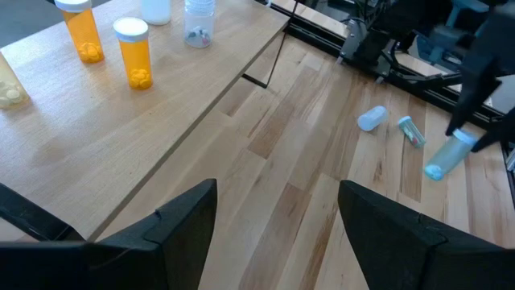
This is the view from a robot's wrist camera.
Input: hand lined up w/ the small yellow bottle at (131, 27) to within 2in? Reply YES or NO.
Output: NO
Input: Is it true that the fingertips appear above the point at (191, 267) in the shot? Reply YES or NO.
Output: YES
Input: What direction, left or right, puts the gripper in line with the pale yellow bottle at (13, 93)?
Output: Left
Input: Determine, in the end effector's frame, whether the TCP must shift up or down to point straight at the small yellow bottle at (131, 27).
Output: Up
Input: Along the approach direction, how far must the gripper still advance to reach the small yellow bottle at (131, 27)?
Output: About 0.135m
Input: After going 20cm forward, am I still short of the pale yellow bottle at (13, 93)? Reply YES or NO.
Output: NO
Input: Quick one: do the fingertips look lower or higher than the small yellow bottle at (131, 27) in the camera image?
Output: Lower
